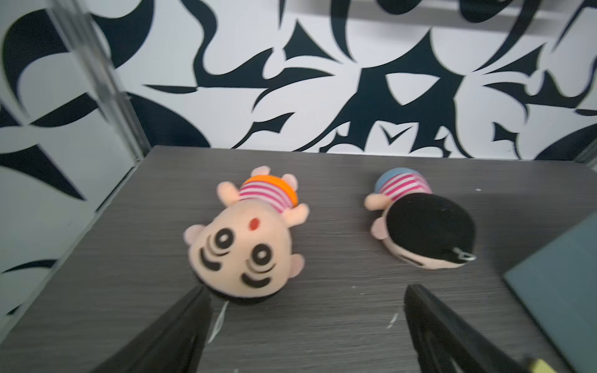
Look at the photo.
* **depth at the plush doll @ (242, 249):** 218 mm
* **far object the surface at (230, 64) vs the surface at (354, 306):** The surface at (230, 64)
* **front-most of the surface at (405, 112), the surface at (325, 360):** The surface at (325, 360)
